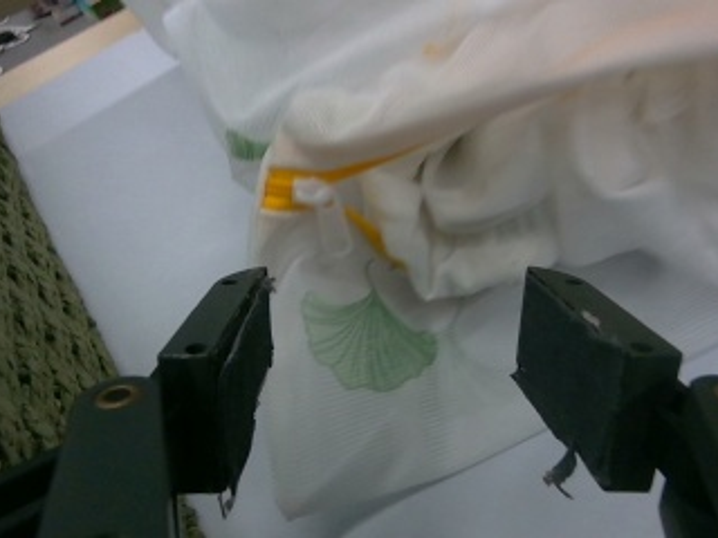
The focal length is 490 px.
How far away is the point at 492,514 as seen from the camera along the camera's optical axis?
5.46 inches

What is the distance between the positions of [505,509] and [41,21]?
2.46 meters

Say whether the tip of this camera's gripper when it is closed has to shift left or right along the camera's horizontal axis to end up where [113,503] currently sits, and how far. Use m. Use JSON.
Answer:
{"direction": "left", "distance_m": 0.035}

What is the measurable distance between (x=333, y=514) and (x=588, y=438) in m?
0.10

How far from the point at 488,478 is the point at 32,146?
29.5 cm

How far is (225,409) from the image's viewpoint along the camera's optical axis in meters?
0.07

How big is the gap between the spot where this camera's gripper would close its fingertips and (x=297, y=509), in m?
0.08

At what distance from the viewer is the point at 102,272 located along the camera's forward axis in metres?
0.22

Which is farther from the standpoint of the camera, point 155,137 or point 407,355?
point 155,137

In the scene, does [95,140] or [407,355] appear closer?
[407,355]

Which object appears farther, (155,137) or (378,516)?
(155,137)

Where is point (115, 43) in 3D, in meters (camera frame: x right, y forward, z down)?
(-0.164, 0.325, -0.152)

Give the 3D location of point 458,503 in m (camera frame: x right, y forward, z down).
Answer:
(0.029, 0.142, 0.069)

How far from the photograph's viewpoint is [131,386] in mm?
67

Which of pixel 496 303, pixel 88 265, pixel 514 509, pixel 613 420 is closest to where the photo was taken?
pixel 613 420

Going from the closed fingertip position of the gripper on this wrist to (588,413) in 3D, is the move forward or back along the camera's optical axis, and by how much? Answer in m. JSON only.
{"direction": "back", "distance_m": 0.038}

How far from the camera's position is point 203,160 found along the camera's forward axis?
0.24 meters

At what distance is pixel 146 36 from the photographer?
32.2cm

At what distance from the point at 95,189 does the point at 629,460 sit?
0.26 meters

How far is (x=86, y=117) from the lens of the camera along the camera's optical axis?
11.17 inches

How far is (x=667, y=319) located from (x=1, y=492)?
173mm

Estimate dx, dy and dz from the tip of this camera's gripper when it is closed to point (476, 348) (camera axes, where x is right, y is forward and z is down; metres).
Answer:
(0.030, 0.050, 0.019)

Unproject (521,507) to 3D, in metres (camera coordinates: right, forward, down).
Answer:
(0.046, 0.138, 0.068)

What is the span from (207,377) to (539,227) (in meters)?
0.11

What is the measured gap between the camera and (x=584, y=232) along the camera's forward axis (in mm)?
146

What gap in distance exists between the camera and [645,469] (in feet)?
0.23

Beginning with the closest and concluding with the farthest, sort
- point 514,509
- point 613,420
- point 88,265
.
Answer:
point 613,420 → point 514,509 → point 88,265
